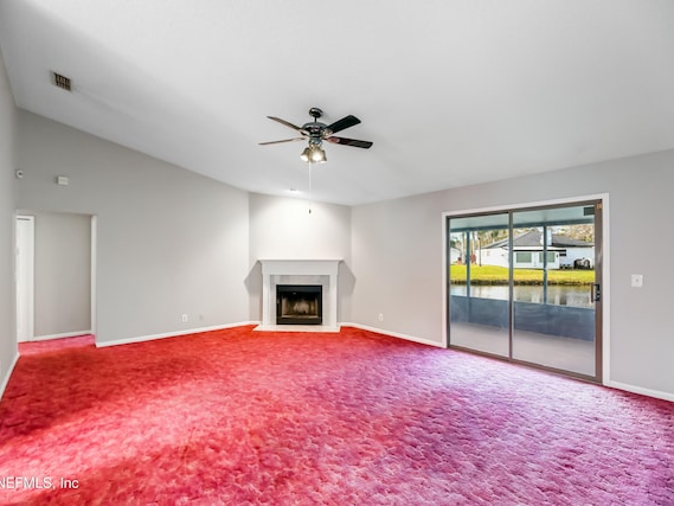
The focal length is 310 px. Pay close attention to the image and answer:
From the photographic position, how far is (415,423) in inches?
103

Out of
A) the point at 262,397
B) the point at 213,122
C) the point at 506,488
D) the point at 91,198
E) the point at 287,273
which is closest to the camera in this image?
the point at 506,488

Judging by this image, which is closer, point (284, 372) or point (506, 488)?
point (506, 488)

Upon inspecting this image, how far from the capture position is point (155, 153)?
16.5 ft

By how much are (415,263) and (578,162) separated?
253 centimetres

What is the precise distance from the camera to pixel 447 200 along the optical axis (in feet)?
16.0

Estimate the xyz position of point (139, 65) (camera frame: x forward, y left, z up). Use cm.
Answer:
(280, 186, 175)

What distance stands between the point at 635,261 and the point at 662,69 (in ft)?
6.51

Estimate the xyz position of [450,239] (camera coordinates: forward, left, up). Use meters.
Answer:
(4.95, -1.80, 0.21)

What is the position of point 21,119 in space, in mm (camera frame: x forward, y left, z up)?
(4108, 4397, 1864)

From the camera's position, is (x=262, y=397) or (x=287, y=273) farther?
(x=287, y=273)

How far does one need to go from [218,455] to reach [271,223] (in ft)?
15.6

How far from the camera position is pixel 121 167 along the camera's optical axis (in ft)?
16.1

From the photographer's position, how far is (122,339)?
4828mm

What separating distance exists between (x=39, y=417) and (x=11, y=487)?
1.03m

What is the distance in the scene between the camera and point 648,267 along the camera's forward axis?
3246 millimetres

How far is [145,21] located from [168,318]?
14.8 feet

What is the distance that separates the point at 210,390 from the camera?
3182 millimetres

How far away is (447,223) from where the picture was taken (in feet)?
16.1

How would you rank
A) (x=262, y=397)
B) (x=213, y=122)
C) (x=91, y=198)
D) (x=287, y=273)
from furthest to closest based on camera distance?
(x=287, y=273), (x=91, y=198), (x=213, y=122), (x=262, y=397)

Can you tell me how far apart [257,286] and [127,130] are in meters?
3.47

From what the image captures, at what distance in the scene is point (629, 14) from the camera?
1786 mm
